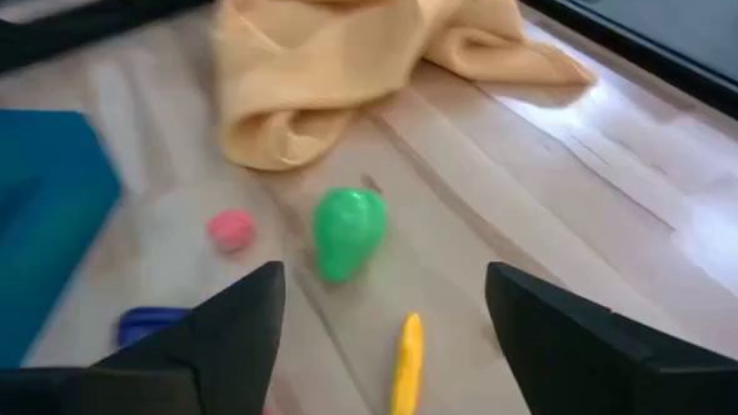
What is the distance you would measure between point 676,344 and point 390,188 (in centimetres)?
25.3

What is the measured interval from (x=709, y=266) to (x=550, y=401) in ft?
0.835

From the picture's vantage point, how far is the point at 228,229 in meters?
0.277

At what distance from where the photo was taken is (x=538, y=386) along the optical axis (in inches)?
3.32

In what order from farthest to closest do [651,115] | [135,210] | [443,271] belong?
[651,115], [135,210], [443,271]

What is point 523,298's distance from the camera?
0.089m

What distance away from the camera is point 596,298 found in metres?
0.253

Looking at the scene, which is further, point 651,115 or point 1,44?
point 1,44

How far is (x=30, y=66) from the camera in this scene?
0.448 metres

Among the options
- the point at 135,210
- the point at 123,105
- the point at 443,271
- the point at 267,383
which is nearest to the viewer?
the point at 267,383

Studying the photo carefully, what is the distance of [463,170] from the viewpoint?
12.53 inches

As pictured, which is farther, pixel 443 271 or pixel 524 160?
pixel 524 160

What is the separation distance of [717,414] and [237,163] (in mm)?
328

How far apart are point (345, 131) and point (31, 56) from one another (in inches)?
15.13

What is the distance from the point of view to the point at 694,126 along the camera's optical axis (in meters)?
0.331

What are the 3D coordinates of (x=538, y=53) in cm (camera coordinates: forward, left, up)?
(37.2, -15.4, 14.0)

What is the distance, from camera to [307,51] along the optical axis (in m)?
0.373

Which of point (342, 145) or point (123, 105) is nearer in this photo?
point (342, 145)

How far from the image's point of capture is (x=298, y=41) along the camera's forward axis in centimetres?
40.8

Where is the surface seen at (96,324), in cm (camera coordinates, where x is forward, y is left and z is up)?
(26.1, 17.9, -7.7)

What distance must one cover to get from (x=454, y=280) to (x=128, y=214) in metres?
0.254

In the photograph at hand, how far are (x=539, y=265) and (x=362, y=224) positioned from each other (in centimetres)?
12.1

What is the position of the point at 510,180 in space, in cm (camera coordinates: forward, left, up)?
(31.0, -10.7, 2.0)
